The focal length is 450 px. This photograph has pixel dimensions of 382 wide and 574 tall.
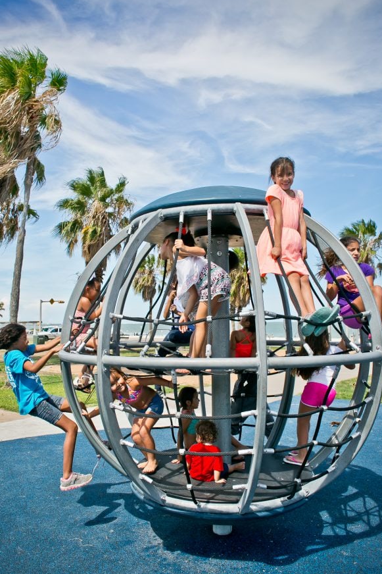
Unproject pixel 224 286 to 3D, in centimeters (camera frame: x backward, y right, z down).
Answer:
(-364, 27, 0)

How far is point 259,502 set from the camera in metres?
3.06

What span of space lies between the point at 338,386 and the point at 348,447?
30.5 ft

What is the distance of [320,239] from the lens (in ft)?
12.8

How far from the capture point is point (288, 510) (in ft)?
10.3

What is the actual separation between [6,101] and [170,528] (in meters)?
11.3

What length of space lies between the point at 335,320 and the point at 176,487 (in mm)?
1828

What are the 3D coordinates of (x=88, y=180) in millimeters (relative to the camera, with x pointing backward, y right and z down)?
(-17485, -4001, -4130)

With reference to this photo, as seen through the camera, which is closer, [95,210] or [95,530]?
[95,530]

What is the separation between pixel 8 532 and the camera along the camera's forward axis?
3698 mm

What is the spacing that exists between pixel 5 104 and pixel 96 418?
8397 mm

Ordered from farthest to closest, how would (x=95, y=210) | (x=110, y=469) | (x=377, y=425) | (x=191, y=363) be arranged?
1. (x=95, y=210)
2. (x=377, y=425)
3. (x=110, y=469)
4. (x=191, y=363)

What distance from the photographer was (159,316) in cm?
342

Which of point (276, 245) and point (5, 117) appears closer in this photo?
point (276, 245)

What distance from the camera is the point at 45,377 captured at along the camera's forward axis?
13.6 metres

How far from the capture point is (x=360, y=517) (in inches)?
162

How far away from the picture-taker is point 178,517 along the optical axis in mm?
3130

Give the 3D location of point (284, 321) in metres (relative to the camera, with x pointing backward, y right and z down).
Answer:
(-5.25, 1.09, 0.41)

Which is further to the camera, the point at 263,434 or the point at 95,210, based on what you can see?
the point at 95,210

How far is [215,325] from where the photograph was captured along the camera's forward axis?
13.1 feet

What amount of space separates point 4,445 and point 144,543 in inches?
140

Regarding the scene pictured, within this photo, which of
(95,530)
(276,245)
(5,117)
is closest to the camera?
(276,245)

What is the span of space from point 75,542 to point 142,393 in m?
1.40
